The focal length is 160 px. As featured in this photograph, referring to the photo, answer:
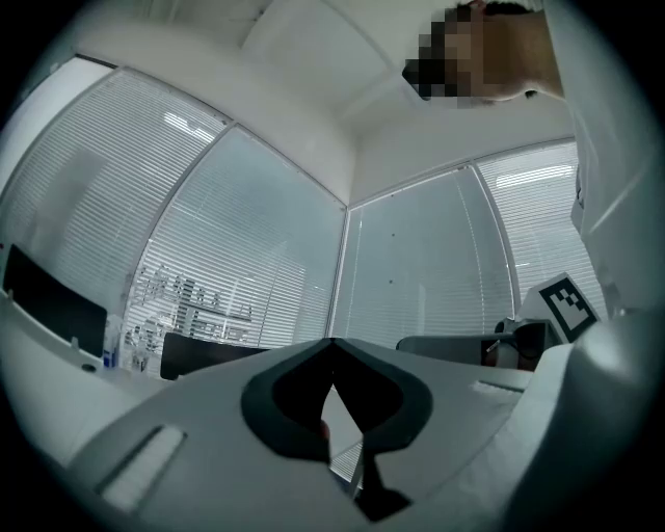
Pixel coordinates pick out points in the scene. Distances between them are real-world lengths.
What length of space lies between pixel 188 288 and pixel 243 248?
0.336 meters

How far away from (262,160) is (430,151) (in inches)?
53.89

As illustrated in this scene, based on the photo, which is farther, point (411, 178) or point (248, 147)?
point (411, 178)

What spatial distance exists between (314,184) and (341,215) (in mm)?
373

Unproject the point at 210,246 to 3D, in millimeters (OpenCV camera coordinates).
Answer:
(-601, -84, 647)

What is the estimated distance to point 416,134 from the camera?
1.244 m

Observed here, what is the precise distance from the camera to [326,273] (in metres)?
1.191

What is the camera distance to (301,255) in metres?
1.045

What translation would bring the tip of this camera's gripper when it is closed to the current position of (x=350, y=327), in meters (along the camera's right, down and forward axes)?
(0.107, 0.385, 0.912)

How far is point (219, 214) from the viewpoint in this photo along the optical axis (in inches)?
27.12

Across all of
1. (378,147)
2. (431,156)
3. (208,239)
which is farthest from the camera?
(378,147)

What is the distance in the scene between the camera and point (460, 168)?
2.739 feet

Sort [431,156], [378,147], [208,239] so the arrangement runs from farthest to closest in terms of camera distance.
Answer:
[378,147] → [431,156] → [208,239]

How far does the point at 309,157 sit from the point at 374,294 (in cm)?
124.3

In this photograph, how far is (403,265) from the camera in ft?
3.051

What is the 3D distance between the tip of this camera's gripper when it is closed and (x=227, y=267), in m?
0.800

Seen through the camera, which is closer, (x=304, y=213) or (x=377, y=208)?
(x=304, y=213)

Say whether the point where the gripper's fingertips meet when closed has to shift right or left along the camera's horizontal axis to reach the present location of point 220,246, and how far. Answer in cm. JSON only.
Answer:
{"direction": "left", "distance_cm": 57.4}

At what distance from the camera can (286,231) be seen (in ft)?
3.207

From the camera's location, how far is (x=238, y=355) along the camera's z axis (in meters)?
0.644

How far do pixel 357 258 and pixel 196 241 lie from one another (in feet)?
3.389

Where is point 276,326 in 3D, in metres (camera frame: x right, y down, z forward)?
(-0.332, 0.368, 0.849)

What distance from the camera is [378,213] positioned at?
1224 mm

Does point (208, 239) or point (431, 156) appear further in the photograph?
point (431, 156)

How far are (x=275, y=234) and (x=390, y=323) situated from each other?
0.871m

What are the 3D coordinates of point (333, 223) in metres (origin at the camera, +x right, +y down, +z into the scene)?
(-0.007, -0.343, 1.313)

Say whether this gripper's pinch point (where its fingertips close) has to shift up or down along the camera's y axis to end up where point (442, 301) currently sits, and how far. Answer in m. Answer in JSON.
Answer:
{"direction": "down", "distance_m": 0.145}
